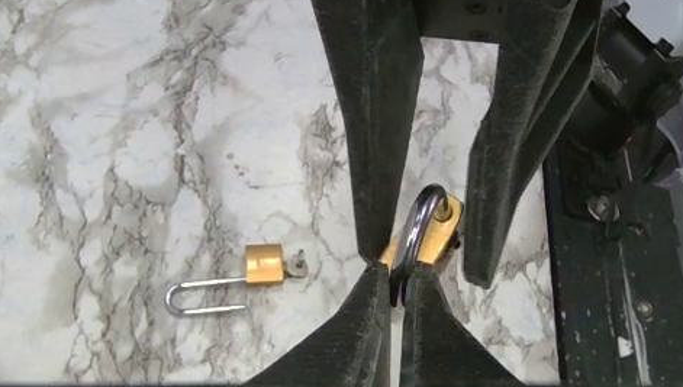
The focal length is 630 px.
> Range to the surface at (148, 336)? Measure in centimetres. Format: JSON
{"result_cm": 43.2}
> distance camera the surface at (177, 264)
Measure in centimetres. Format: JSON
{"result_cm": 46.3}
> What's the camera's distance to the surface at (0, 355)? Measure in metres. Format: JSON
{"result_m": 0.413}
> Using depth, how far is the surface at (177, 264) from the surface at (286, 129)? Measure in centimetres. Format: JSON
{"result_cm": 15.1}
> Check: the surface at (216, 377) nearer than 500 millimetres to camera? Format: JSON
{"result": true}
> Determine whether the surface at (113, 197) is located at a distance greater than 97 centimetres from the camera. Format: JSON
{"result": false}
